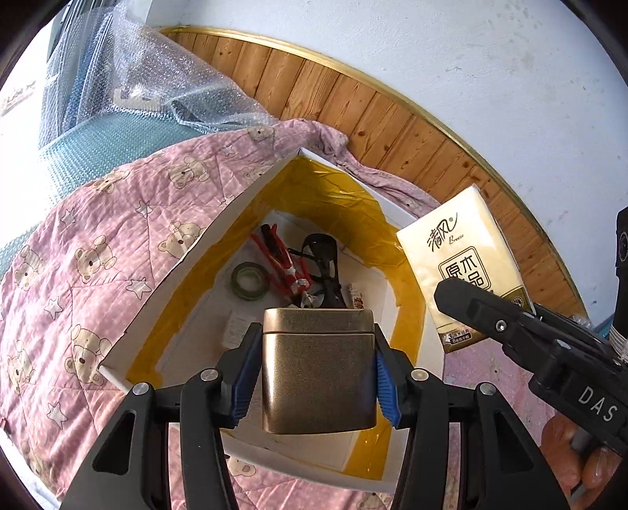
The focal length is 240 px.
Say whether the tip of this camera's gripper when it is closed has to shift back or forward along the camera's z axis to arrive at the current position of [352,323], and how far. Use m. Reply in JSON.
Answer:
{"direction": "back", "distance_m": 0.036}

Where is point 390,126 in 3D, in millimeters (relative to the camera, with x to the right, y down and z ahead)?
(170, -310, 454)

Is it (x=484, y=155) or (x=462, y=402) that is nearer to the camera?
(x=462, y=402)

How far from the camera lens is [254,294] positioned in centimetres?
27.2

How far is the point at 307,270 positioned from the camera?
0.327 metres

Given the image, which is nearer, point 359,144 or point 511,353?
point 511,353

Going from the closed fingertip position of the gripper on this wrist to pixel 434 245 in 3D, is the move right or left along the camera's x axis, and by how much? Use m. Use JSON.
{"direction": "right", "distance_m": 0.062}

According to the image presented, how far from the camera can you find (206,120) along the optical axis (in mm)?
427

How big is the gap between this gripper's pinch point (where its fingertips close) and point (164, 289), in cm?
9.8

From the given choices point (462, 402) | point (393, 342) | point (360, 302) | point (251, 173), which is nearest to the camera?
point (462, 402)

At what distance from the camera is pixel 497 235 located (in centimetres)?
8.9

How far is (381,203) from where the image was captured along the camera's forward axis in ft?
0.974

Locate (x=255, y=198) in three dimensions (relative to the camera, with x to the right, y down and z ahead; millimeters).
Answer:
(-60, -70, 238)

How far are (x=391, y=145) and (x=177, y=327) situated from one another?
537 mm

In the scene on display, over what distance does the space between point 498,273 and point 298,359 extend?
0.097 metres

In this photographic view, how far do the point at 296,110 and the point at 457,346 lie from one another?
58.9 cm

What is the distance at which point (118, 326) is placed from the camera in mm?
184

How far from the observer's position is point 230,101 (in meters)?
0.428

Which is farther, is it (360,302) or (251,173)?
(251,173)

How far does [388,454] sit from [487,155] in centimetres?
58.9

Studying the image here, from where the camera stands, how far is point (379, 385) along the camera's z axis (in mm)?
87

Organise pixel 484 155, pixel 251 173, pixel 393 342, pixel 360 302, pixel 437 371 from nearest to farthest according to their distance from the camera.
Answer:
pixel 437 371 → pixel 393 342 → pixel 360 302 → pixel 251 173 → pixel 484 155

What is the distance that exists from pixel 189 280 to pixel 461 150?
0.565 metres

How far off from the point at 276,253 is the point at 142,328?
200mm

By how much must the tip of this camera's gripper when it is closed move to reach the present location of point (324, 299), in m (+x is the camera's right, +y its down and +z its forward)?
(0.013, 0.006, 0.161)

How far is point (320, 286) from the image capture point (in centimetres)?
31.7

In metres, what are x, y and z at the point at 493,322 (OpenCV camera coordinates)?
(0.076, 0.024, 0.079)
